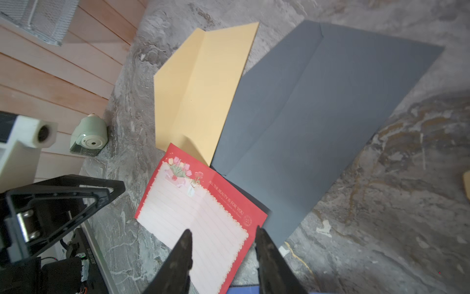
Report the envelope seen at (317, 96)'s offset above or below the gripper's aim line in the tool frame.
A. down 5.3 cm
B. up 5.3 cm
B
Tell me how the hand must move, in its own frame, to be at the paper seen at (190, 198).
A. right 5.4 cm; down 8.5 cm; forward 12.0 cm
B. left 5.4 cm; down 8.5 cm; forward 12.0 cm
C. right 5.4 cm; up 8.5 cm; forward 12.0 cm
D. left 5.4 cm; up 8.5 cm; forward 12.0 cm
B
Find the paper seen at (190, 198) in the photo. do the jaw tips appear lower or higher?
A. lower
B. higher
A
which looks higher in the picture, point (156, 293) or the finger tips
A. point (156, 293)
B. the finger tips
B
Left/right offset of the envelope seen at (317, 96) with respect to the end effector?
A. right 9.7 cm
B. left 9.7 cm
A
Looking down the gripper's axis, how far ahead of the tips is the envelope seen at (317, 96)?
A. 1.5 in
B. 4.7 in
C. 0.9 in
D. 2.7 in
B
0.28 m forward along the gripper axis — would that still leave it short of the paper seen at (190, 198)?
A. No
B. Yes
A
